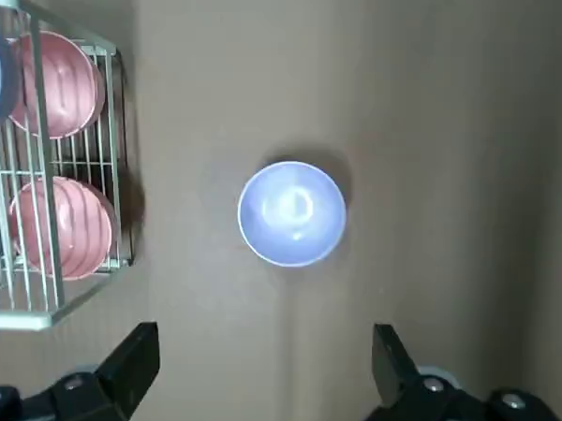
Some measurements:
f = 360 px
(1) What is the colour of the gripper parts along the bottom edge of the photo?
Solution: The gripper parts are black.
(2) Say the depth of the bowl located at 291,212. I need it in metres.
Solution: 0.510 meters
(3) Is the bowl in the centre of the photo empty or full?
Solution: The bowl is empty.
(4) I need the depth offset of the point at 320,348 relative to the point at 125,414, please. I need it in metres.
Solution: 0.441 meters
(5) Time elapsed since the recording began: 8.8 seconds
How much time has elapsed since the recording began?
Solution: 8.8 seconds
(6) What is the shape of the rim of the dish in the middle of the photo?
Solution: Round
